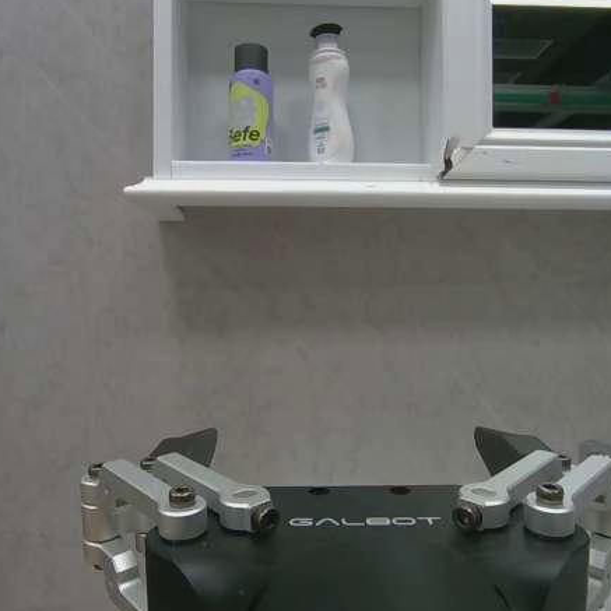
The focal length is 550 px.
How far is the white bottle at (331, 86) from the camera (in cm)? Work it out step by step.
Physical span ≈ 13.9 cm
Edges: (331, 24), (331, 162)
Span in the image = 162 - 24 = 138 px
Depth = focal length · physical span / span in the image = 550 · 13.9 / 138 = 55.4 cm
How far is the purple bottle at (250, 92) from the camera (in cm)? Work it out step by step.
Physical span ≈ 11.6 cm
Edges: (249, 160), (252, 44)
Span in the image = √((252 - 249)² + (160 - 44)²) = 116 px
Depth = focal length · physical span / span in the image = 550 · 11.6 / 116 = 55.0 cm
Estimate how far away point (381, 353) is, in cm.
63.2
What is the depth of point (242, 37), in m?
0.616
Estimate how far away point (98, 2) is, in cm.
61.9
